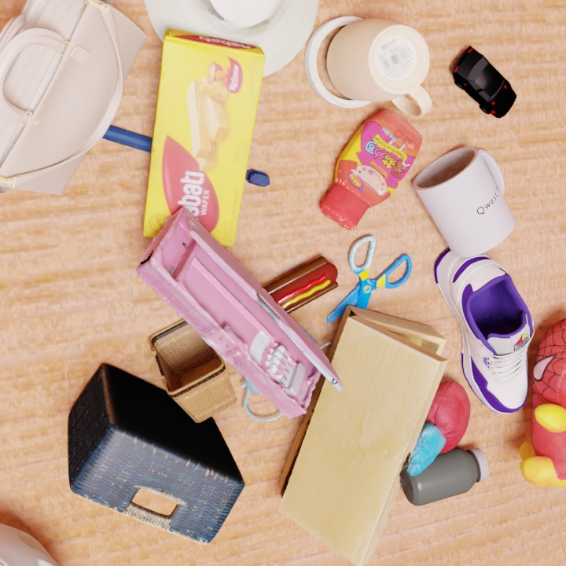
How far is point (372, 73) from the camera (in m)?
0.684
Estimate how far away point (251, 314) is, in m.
0.679
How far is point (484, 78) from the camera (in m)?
0.809
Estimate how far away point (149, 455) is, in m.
0.688
